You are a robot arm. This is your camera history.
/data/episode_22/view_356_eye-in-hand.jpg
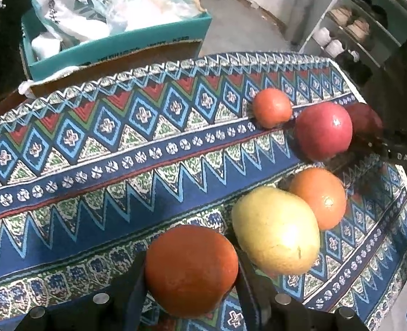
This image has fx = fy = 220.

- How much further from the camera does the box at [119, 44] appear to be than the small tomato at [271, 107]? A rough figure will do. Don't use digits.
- Eighty-three millimetres
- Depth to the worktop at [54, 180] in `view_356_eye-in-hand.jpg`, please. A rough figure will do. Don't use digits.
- One hundred fifty-eight millimetres
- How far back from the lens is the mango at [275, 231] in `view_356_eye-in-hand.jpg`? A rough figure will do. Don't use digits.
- One hundred fifty millimetres
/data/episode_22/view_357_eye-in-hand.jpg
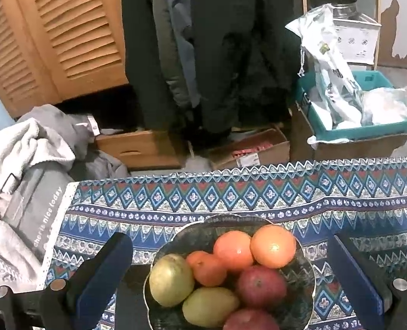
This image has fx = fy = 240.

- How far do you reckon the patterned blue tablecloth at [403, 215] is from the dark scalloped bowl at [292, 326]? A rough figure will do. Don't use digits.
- Two hundred ninety-six millimetres
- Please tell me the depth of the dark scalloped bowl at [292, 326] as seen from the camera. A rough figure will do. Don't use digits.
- Two hundred sixty-six millimetres
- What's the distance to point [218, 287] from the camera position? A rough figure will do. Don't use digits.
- Two hundred ninety-five millimetres
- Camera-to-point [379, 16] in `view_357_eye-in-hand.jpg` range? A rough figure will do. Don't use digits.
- Five hundred twenty-three millimetres
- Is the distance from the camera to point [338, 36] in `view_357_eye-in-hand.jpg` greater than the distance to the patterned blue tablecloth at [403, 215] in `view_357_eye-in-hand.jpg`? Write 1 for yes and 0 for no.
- 1
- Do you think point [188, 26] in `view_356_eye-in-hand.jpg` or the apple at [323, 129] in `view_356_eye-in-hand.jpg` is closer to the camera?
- The apple at [323, 129] in `view_356_eye-in-hand.jpg`
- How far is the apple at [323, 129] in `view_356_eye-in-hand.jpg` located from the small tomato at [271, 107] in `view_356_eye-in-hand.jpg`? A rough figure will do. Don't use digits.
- Sixty-three millimetres
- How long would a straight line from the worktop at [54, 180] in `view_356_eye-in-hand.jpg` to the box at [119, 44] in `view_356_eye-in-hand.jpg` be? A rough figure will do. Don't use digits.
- Two hundred sixty-three millimetres
